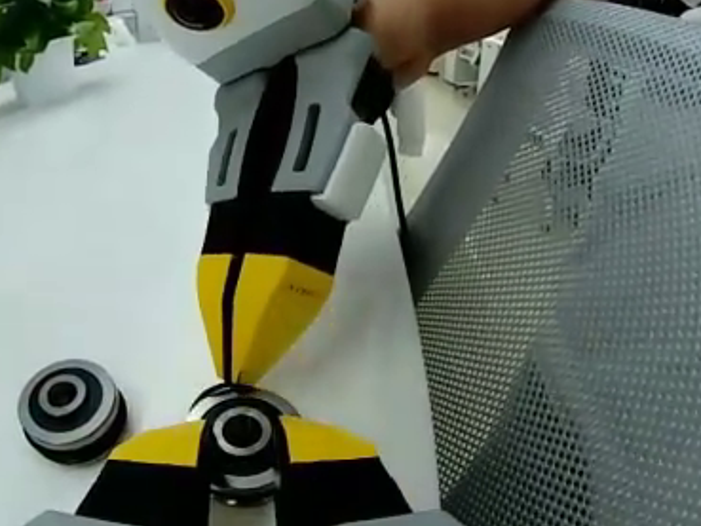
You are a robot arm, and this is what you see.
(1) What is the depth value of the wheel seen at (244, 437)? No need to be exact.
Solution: 13 centimetres.
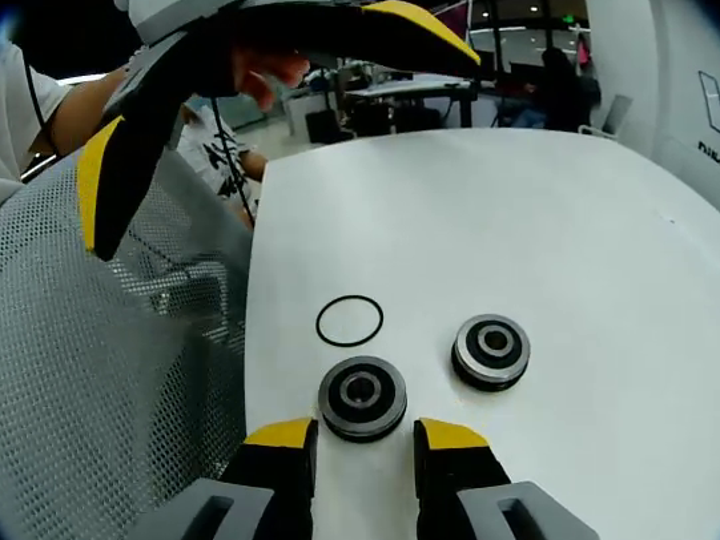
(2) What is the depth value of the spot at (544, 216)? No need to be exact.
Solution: 25 centimetres.
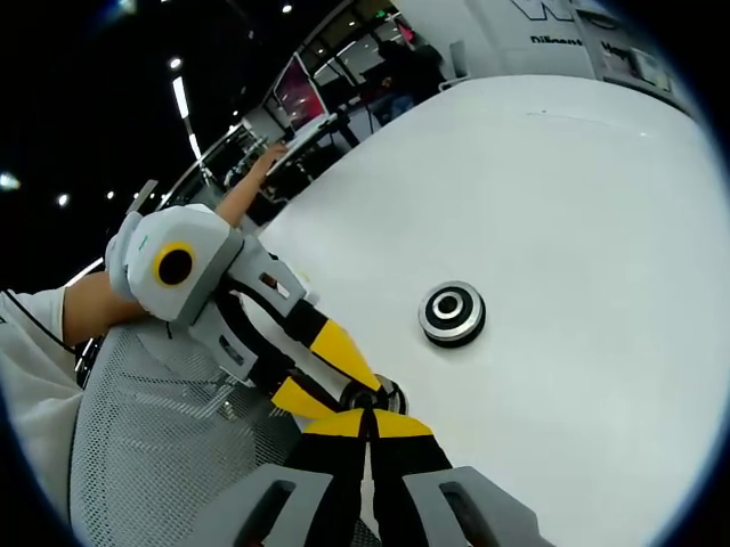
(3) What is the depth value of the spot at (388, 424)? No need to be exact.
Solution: 9 centimetres.
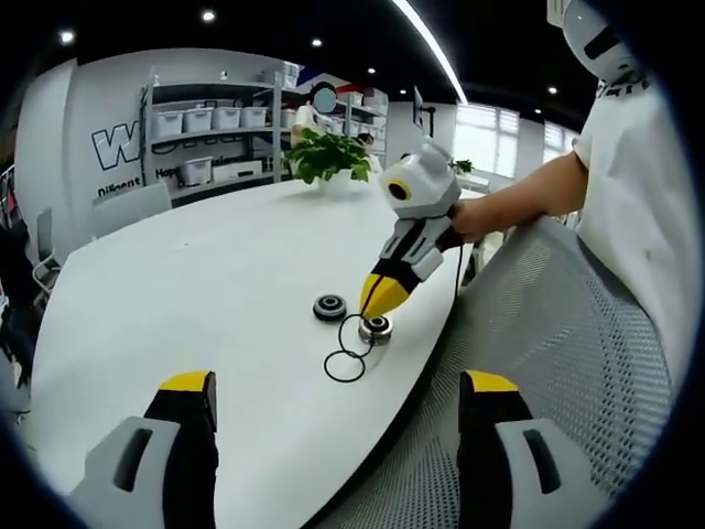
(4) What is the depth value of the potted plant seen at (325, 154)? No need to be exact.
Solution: 84 centimetres.
